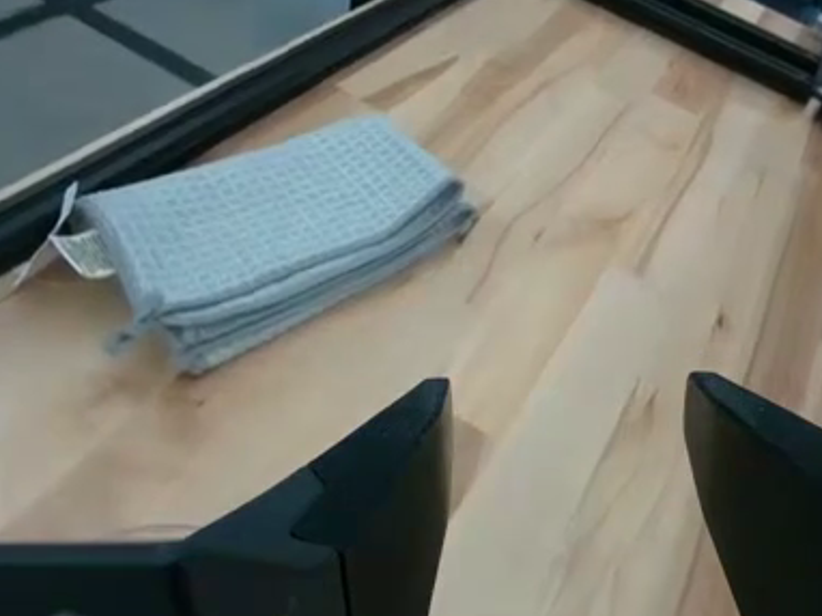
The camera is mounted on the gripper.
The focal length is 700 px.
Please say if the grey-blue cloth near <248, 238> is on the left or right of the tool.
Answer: left
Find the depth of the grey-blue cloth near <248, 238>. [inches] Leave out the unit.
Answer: 13.2
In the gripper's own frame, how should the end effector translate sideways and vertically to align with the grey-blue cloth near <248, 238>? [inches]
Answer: left: 5.2, down: 1.5
